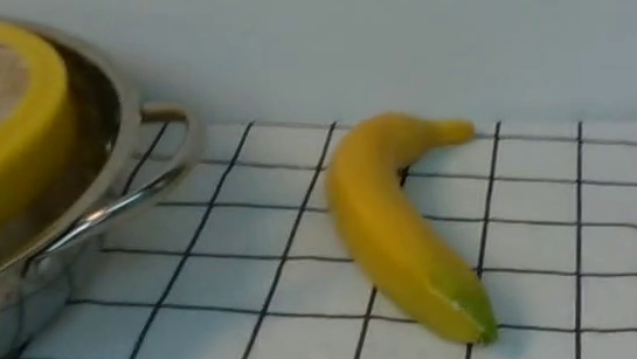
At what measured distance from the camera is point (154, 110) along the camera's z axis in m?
0.51

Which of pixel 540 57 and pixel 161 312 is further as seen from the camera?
pixel 540 57

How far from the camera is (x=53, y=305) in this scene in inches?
18.74

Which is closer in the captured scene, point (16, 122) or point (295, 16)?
point (16, 122)

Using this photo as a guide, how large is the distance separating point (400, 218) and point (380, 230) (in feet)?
0.04

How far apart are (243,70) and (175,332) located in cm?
19.0

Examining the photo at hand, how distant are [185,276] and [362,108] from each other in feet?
0.54

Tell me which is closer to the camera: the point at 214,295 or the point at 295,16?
the point at 214,295

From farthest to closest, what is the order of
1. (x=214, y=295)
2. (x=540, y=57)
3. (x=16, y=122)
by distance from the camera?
(x=540, y=57) > (x=214, y=295) > (x=16, y=122)

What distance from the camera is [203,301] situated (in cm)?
50.8

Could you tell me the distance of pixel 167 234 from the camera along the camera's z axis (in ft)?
1.81

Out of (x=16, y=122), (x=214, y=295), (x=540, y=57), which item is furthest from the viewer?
(x=540, y=57)

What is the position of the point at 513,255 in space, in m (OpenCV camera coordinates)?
(0.095, 0.038, 0.514)

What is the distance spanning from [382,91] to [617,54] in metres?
0.14

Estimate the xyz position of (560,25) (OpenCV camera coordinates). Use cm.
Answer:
(13.5, -8.7, 58.2)

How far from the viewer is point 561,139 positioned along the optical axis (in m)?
0.60

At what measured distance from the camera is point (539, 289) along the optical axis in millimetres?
491

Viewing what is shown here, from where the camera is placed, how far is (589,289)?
48.8cm

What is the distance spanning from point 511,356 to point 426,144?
6.62 inches

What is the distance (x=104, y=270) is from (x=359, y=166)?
131mm

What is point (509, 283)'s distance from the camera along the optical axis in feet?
1.63

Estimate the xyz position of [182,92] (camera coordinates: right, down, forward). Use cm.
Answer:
(-7.8, -5.1, 64.2)

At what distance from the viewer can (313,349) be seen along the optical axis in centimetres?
47.3
